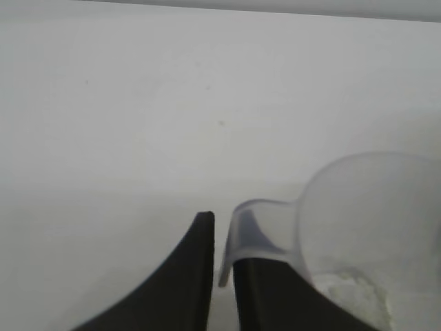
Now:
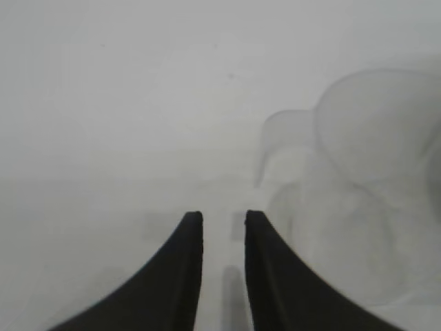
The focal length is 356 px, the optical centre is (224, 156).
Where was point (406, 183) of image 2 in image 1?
[412, 267]
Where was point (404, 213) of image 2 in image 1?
[408, 307]
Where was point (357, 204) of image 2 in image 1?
[353, 292]
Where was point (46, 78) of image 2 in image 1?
[18, 120]
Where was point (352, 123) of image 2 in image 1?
[351, 188]
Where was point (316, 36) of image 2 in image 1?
[316, 84]
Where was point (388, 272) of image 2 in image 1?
out of view
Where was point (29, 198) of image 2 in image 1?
out of view
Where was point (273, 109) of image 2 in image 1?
[264, 166]
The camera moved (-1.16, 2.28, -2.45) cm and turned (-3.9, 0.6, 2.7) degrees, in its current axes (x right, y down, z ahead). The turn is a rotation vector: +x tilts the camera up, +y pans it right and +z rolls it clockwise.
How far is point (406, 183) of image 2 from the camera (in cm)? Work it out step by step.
In image 1: (412, 267)
Lens distortion: small
Without the rotation = (412, 267) rotated by (3.9, -0.6, -2.7) degrees = (408, 232)
Parallax in y = 232 - 183 = 49 px
Pixels from centre = 232 - 156 = 76 px
Depth = (focal length * move down - pixels from centre * move ahead) / parallax = (356 * 2.28 - 76 * (-2.45)) / 49 = (811.68 - (-186.2)) / 49 = 997.88 / 49 = 20.4 cm
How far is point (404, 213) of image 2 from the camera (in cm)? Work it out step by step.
In image 1: (408, 307)
Lens distortion: small
Without the rotation = (408, 307) rotated by (3.9, -0.6, -2.7) degrees = (405, 270)
Parallax in y = 270 - 213 = 57 px
Pixels from centre = 270 - 156 = 114 px
Depth = (focal length * move down - pixels from centre * move ahead) / parallax = (356 * 2.28 - 114 * (-2.45)) / 57 = (811.68 - (-279.3)) / 57 = 1090.98 / 57 = 19.1 cm
